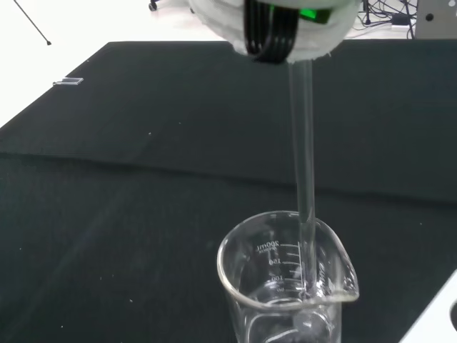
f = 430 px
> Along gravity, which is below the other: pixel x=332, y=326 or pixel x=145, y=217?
It's pixel x=145, y=217.
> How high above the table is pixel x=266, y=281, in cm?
Its height is 4.6cm.
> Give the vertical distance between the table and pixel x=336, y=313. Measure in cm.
It's 5.3cm up.
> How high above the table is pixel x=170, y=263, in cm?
It's 0.0cm up.
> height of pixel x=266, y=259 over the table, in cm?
It's 6.5cm up.
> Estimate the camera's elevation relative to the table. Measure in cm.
It's 27.8cm up.
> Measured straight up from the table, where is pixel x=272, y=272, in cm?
Its height is 5.3cm.
